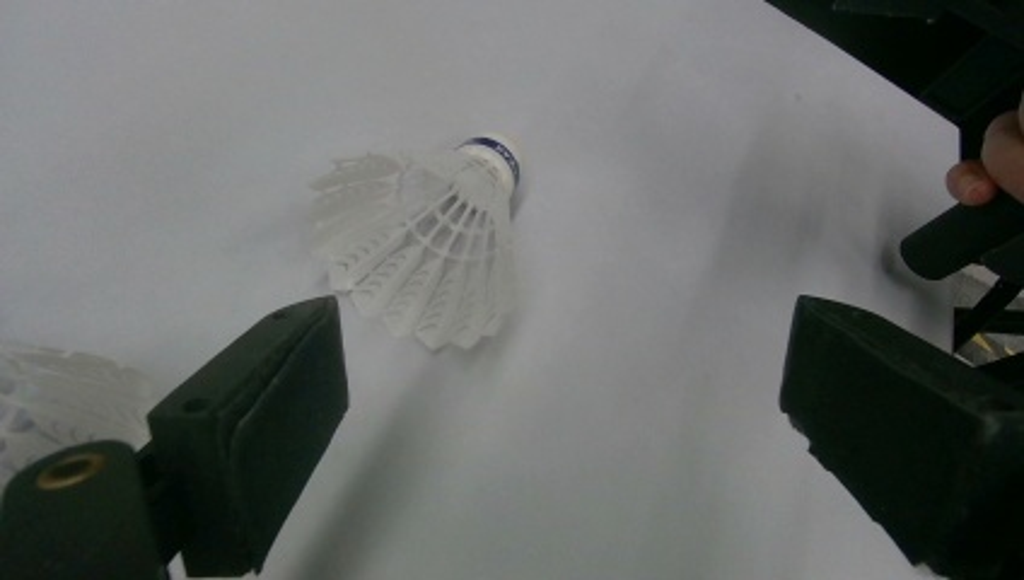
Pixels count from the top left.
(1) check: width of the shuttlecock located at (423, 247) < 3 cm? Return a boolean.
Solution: False
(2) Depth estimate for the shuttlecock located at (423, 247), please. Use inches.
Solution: 7.2 in.
